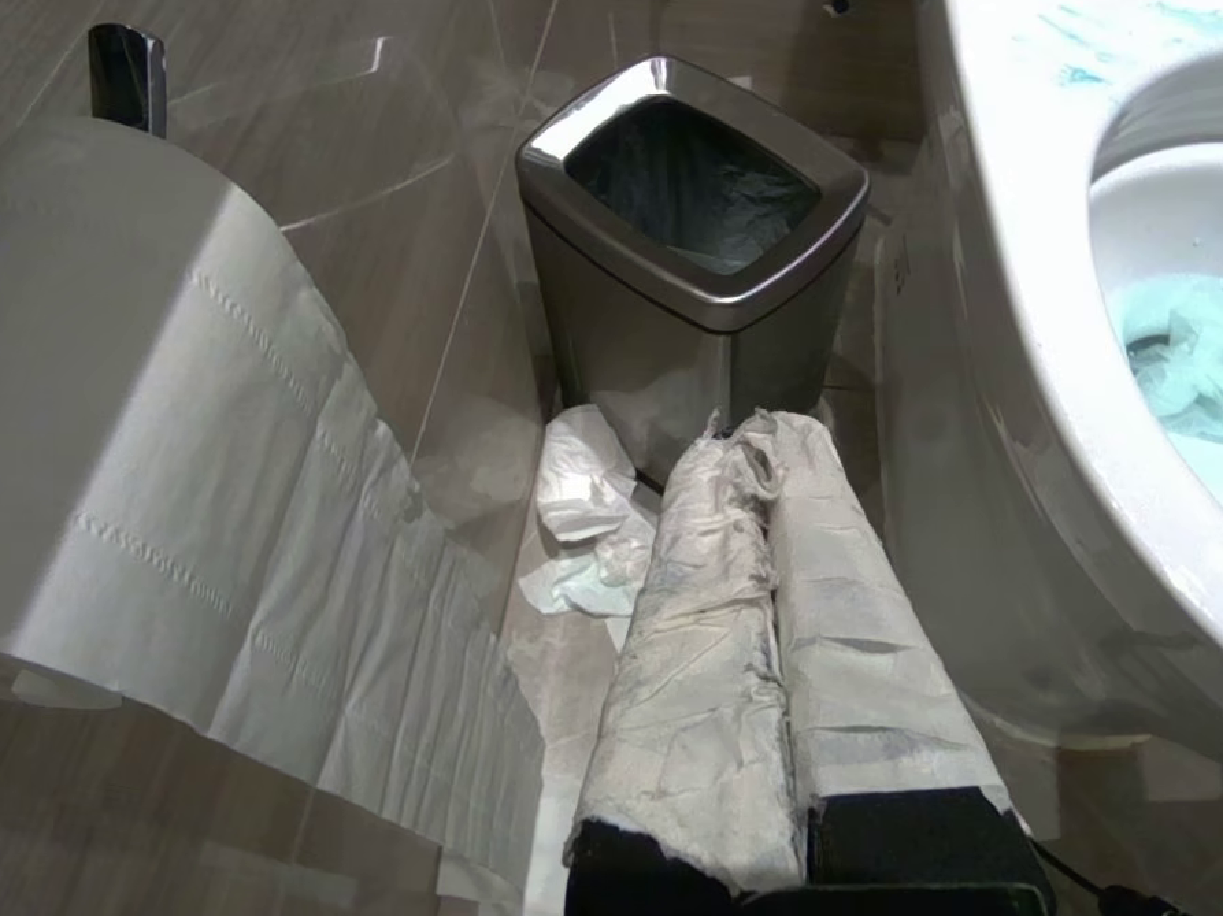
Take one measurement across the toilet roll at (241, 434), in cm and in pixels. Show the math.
Actual size: about 10.1 cm
Edges: (140, 700), (304, 271)
Apparent size = sqrt((304 - 140)^2 + (700 - 271)^2) = 459 px
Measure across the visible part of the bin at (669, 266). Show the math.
Actual size: about 24.8 cm
Edges: (542, 294), (860, 226)
Apparent size = sqrt((860 - 542)^2 + (294 - 226)^2) = 325 px
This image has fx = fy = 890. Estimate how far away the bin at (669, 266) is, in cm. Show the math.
Depth = focal length * actual size / apparent size = 890 * 24.8 / 325 = 67.9 cm
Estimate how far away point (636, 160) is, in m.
0.699
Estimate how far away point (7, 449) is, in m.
0.147
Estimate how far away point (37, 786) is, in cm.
25.0
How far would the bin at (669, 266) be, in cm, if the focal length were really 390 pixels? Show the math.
Depth = focal length * actual size / apparent size = 390 * 24.8 / 325 = 29.8 cm
